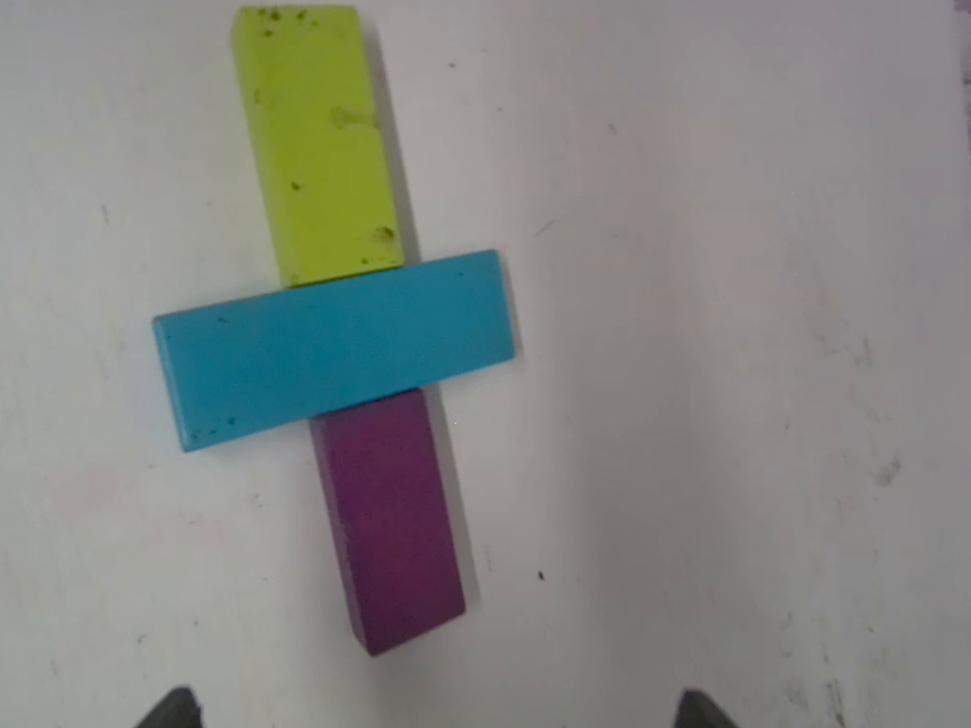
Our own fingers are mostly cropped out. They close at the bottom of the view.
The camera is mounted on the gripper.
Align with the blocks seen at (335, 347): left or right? left
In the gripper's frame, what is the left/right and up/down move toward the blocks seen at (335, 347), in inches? left: 0.9 in; up: 0.8 in
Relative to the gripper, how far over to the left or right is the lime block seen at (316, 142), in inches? left: 1.1 in
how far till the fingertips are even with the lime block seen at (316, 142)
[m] 0.101 m
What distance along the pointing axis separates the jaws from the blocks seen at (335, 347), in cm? 8.1 cm
